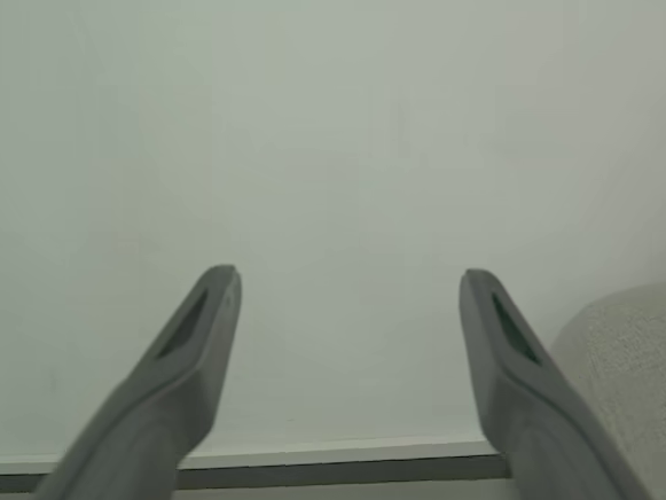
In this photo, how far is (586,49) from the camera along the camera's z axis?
505mm

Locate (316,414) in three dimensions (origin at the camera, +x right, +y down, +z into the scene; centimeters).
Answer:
(-2.4, 21.8, 73.5)

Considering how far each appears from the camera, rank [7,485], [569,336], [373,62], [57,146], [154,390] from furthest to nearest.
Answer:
[7,485]
[57,146]
[373,62]
[569,336]
[154,390]

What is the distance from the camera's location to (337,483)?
2.556 feet

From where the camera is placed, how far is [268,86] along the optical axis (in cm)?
56.8

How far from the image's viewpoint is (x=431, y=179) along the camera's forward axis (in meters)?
0.580

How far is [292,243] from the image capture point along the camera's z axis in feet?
2.088

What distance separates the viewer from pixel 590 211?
56.6 centimetres

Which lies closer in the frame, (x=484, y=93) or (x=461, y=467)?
(x=484, y=93)

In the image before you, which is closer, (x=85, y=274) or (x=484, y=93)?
(x=484, y=93)

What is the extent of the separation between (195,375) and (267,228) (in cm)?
55.4

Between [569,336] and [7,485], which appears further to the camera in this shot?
[7,485]

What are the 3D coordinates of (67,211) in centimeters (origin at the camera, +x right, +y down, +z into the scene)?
(-31.6, -4.5, 66.6)

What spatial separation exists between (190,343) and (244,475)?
777mm

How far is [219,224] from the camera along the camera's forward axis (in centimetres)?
64.1

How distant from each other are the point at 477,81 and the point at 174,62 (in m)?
0.305

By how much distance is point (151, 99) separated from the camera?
59.3 centimetres

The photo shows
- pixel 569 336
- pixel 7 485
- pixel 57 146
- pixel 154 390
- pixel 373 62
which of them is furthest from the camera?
pixel 7 485

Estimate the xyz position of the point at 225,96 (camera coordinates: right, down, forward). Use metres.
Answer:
(-0.113, -0.158, 0.579)

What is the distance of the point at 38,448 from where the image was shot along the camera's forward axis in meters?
0.847

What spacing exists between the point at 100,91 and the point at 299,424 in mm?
476

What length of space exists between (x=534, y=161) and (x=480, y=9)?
15.6 cm

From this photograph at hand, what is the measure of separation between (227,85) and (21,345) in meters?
0.475
